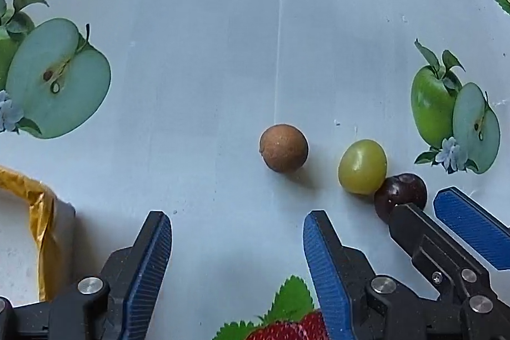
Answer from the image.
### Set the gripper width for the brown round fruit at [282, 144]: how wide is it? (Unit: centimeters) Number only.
2.1

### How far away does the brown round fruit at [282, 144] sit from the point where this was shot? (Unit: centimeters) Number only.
14.3

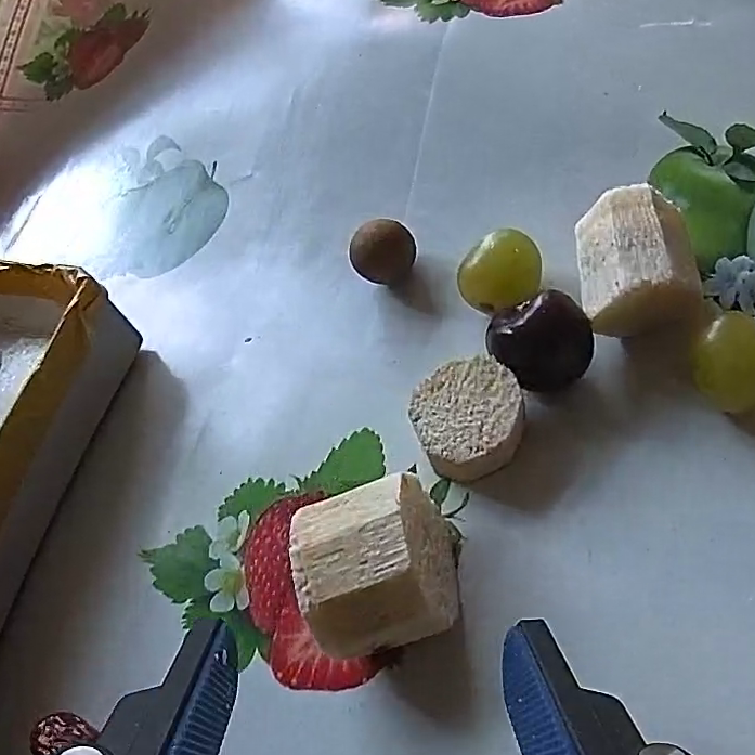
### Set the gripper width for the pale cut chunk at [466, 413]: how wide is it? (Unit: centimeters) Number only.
2.9

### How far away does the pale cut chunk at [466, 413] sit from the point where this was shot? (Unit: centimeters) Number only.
16.7

